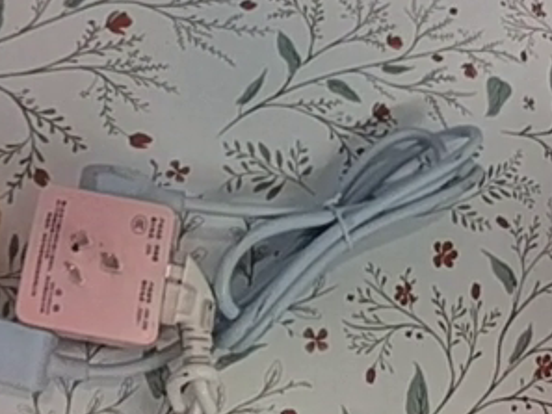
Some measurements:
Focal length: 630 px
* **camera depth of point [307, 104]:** 366 mm.
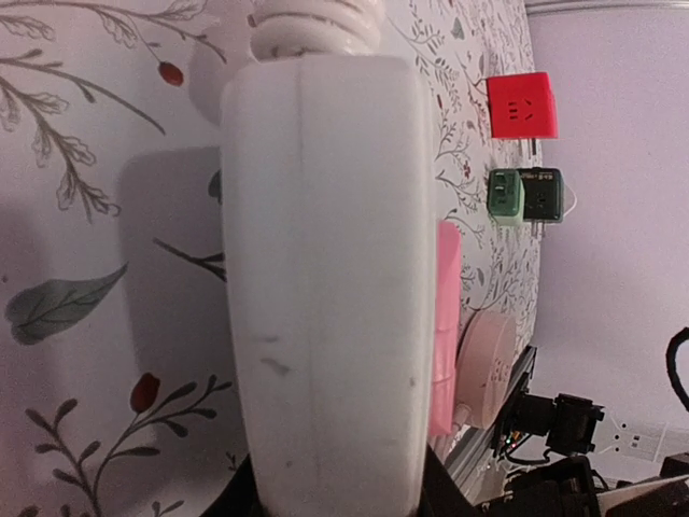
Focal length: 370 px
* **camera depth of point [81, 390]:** 69 mm.
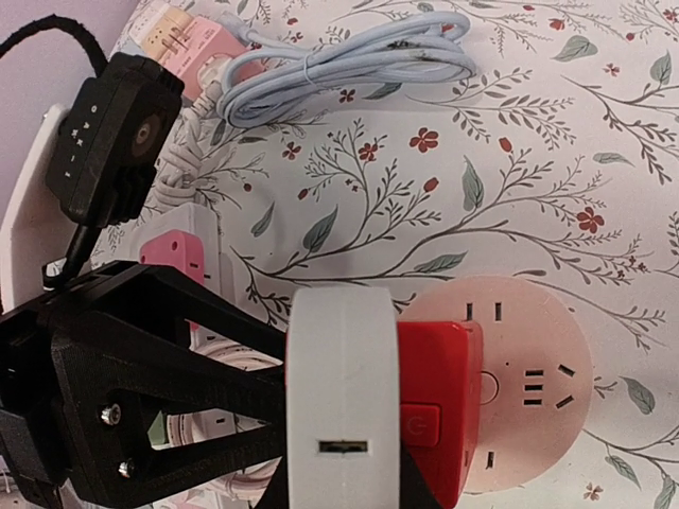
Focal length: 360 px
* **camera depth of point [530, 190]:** 172 mm.
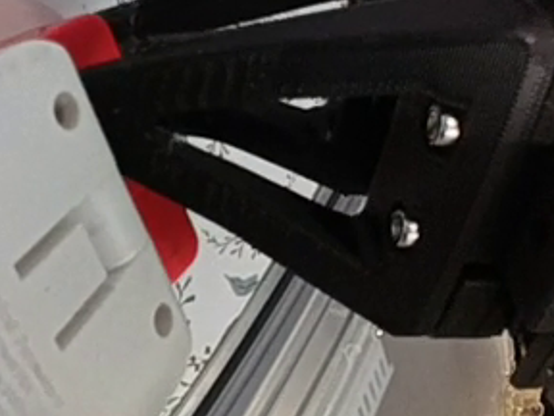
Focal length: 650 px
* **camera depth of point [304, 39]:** 101 mm.
